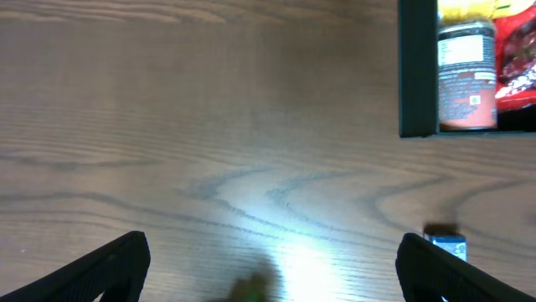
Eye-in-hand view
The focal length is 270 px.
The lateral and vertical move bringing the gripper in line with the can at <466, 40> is 0.188m right and 0.054m up.
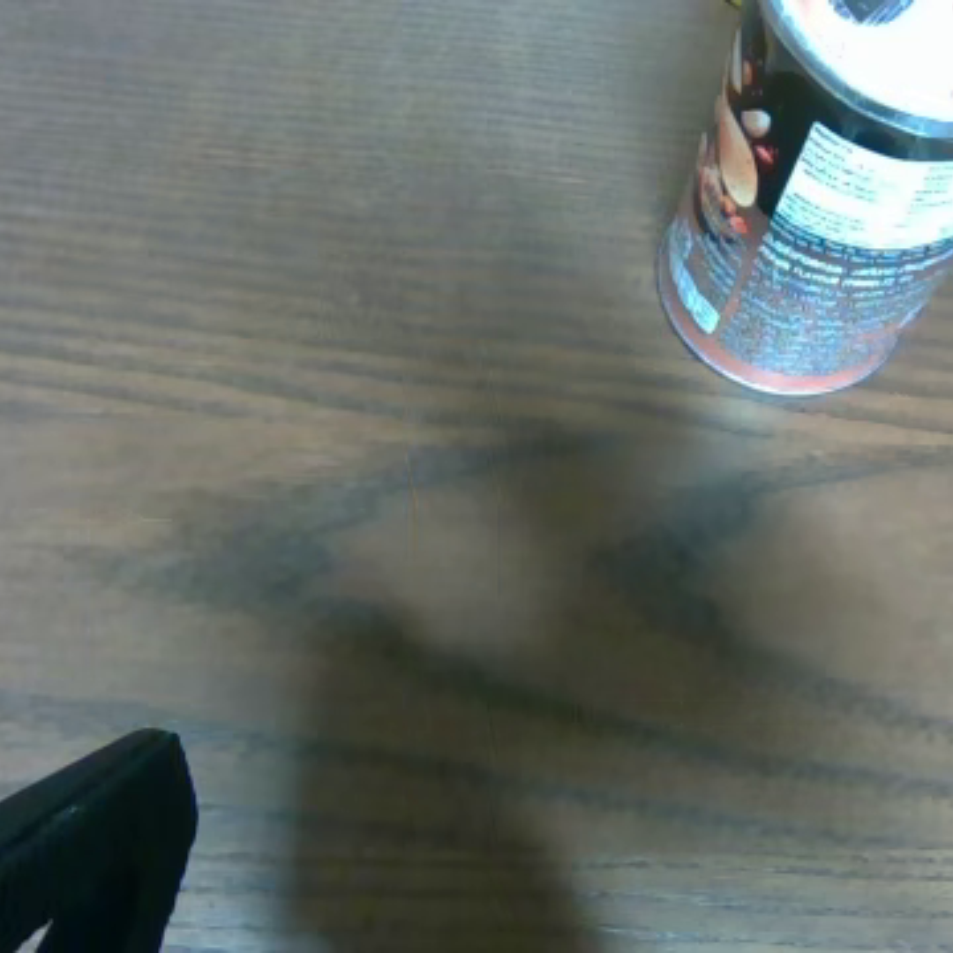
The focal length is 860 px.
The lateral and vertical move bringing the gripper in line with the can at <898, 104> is 0.051m right and 0.066m up.
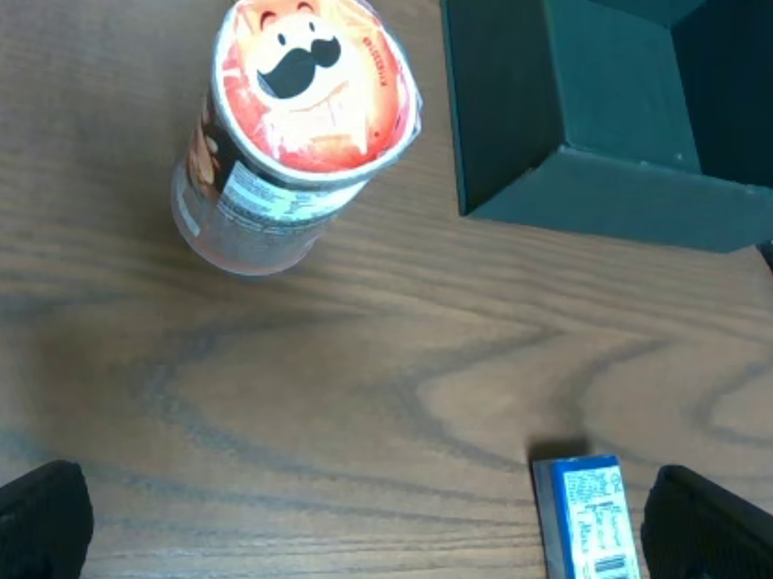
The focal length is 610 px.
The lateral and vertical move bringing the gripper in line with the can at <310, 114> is 0.016m left and 0.035m up.
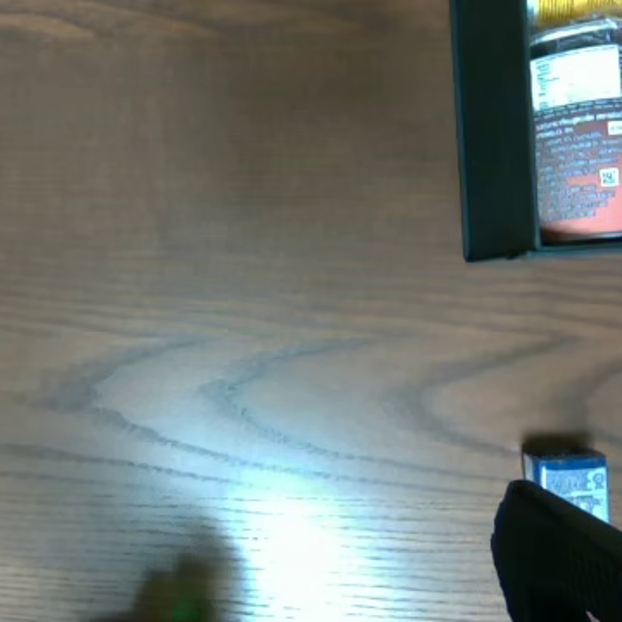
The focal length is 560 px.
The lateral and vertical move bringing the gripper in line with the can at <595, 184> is 0.171m right and 0.011m up.
